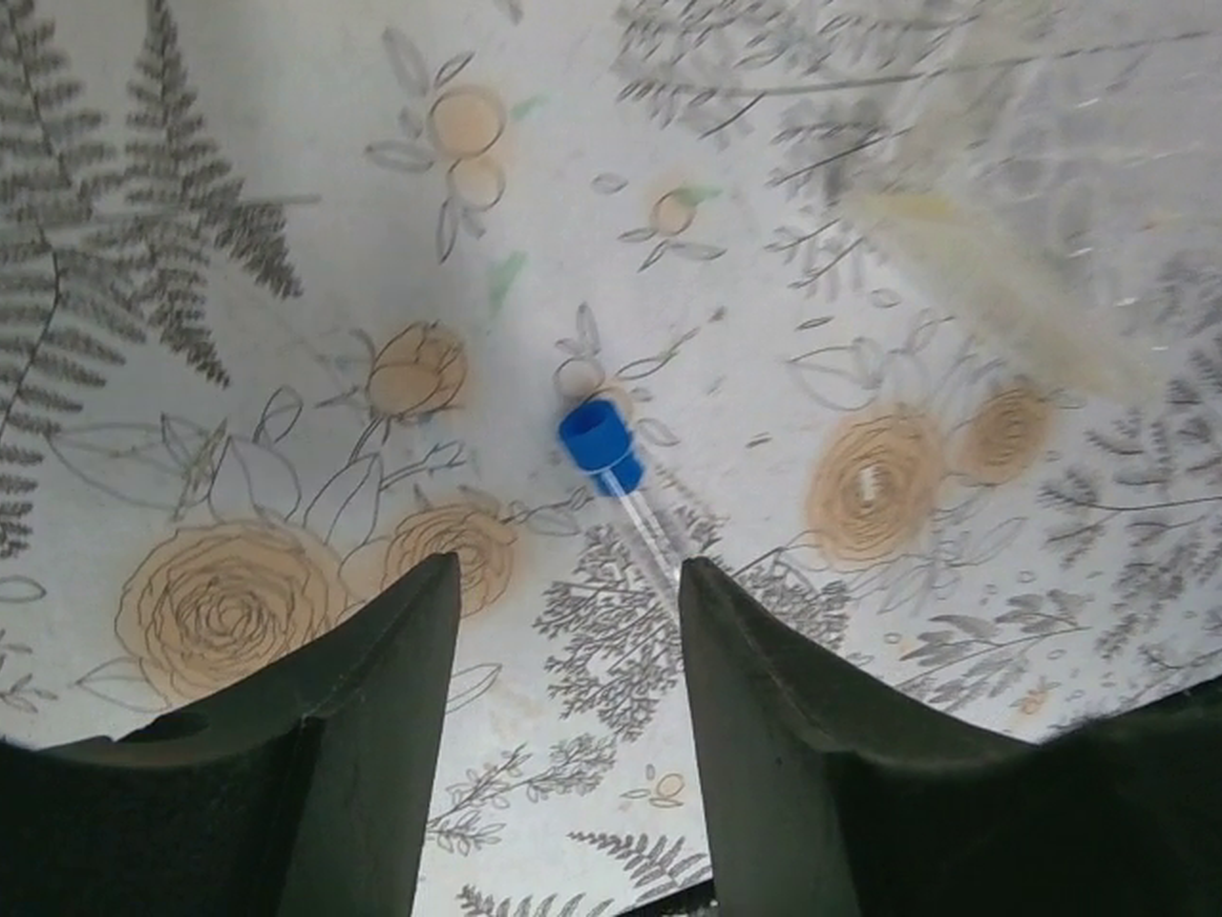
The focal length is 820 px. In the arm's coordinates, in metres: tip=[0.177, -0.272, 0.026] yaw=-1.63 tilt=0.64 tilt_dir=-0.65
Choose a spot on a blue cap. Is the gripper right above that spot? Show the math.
Blue cap: pixel (592, 430)
Where the gripper would land: (528, 521)
Gap right in the image: about 0.011 m
Gap up in the image: about 0.021 m
Image right, in the arm's axes = (cos(yaw), sin(yaw)) = (cos(-1.63), sin(-1.63)) = (-0.059, -0.998)
Image up, in the arm's axes = (-sin(yaw), cos(yaw)) = (0.998, -0.059)
Move = gap right * image right + gap up * image up = 0.011 * (-0.059, -0.998) + 0.021 * (0.998, -0.059) = (0.020, -0.012) m
New position = tip + move = (0.177, -0.272) + (0.020, -0.012) = (0.197, -0.284) m
Distance to move = sqrt(0.020^2 + (-0.012)^2) = 0.023 m
Lined up (within 0.02 m)? 0.023 >= 0.02, so no
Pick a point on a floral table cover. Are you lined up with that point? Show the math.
Floral table cover: pixel (222, 266)
Where the gripper would land: (528, 521)
Gap right in the image: about -0.051 m
Gap up in the image: about 0.054 m
Image right, in the arm's axes = (cos(yaw), sin(yaw)) = (cos(-1.63), sin(-1.63)) = (-0.059, -0.998)
Image up, in the arm's axes = (-sin(yaw), cos(yaw)) = (0.998, -0.059)
Move = gap right * image right + gap up * image up = -0.051 * (-0.059, -0.998) + 0.054 * (0.998, -0.059) = (0.057, 0.048) m
New position = tip + move = (0.177, -0.272) + (0.057, 0.048) = (0.234, -0.224) m
Distance to move = sqrt(0.057^2 + 0.048^2) = 0.075 m
Lined up (within 0.02 m)? 0.075 >= 0.02, so no
